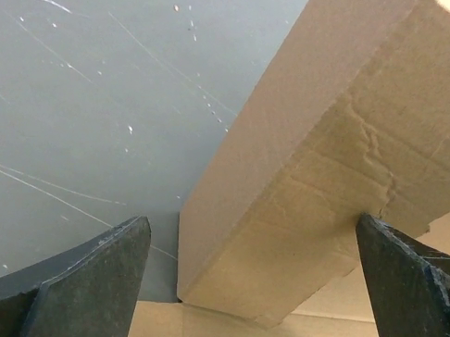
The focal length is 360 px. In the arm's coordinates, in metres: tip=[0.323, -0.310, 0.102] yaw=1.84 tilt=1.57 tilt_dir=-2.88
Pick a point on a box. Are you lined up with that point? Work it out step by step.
Box: at (346, 141)
Where the gripper would land if lowered vertically: (234, 243)
Offset right in the image ≈ 0.010 m
Offset up in the image ≈ 0.008 m
Image right, in the arm's axes = (cos(yaw), sin(yaw)) = (cos(1.84), sin(1.84)) = (-0.266, 0.964)
Image up, in the arm's axes = (-sin(yaw), cos(yaw)) = (-0.964, -0.266)
Move = offset right · image right + offset up · image up = 0.010 · (-0.266, 0.964) + 0.008 · (-0.964, -0.266) = (-0.010, 0.008) m
New position = tip + move = (0.323, -0.310) + (-0.010, 0.008) = (0.313, -0.302) m
Distance to move = √((-0.010)² + 0.008²) = 0.013 m
Lined up (within 0.02 m)? 0.013 < 0.02, so yes
